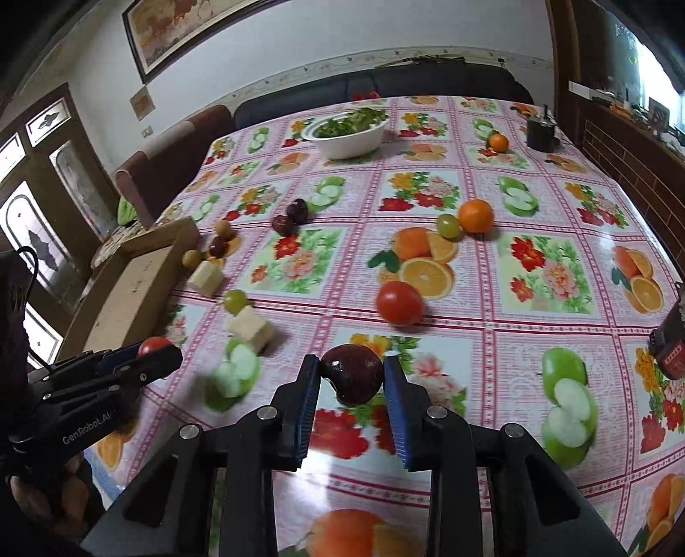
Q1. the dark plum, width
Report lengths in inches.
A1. roughly 1.0 in

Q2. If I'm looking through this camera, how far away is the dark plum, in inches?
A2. roughly 4.4 in

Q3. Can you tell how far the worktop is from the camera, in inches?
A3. roughly 7.3 in

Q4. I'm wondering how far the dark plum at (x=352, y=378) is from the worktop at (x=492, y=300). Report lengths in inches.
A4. roughly 5.3 in

